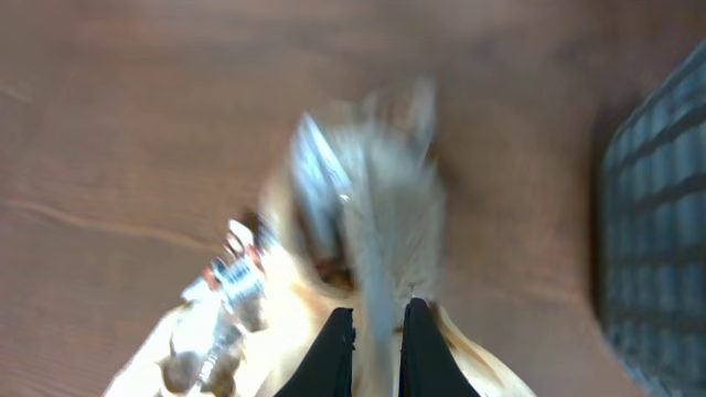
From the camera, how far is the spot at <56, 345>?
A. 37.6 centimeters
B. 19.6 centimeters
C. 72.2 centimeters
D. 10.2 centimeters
A.
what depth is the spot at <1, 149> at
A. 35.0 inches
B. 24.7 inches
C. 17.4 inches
C.
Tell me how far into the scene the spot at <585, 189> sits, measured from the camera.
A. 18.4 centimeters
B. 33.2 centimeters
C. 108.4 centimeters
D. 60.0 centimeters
B.
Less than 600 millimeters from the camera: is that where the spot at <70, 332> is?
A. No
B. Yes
B.
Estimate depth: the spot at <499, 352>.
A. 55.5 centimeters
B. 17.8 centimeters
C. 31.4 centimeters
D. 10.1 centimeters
C.
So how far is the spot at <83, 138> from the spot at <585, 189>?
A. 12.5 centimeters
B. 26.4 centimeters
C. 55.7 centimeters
C.
